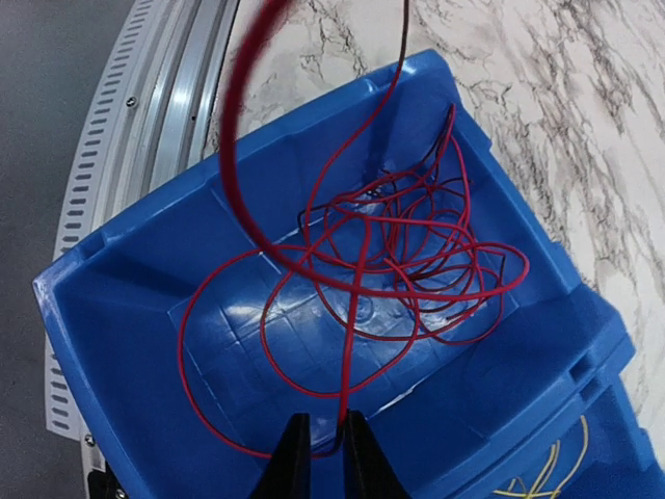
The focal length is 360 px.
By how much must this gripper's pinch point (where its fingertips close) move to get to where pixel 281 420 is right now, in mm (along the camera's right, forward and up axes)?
(-28, 112, -56)

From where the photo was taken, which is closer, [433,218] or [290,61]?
[433,218]

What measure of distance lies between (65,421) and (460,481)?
0.274 metres

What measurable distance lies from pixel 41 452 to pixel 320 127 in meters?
0.324

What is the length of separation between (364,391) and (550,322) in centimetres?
11.6

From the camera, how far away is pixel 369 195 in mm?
227

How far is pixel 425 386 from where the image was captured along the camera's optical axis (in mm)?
198

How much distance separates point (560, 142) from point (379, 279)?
20.4cm

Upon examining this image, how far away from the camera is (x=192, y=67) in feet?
0.893

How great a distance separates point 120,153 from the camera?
0.254 meters

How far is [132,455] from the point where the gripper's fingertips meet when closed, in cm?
7.6

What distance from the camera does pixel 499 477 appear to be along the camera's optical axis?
9.9cm

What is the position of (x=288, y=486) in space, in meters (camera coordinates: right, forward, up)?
(-0.007, 0.060, -0.047)

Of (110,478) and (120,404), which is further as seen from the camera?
(110,478)

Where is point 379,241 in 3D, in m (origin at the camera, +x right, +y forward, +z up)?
(0.035, 0.226, 0.003)

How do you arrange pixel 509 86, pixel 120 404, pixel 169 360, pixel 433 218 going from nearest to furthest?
pixel 120 404 < pixel 169 360 < pixel 433 218 < pixel 509 86

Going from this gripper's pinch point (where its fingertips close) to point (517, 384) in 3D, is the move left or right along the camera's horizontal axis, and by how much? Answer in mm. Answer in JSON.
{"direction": "right", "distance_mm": 78}

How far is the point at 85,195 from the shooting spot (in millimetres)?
246

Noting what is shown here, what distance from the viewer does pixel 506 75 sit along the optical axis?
0.884 feet

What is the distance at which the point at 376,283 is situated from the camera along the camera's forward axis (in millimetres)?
222

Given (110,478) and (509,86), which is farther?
(509,86)

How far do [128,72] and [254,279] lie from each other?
0.235 metres

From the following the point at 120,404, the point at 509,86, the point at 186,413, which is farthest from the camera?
the point at 509,86

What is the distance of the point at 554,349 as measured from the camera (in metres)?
0.127

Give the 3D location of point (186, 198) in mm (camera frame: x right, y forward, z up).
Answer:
(-51, 125, 18)

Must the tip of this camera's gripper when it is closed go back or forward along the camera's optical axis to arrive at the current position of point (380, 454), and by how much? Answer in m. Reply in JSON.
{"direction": "back", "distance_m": 0.023}

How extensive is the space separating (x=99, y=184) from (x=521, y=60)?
1.285ft
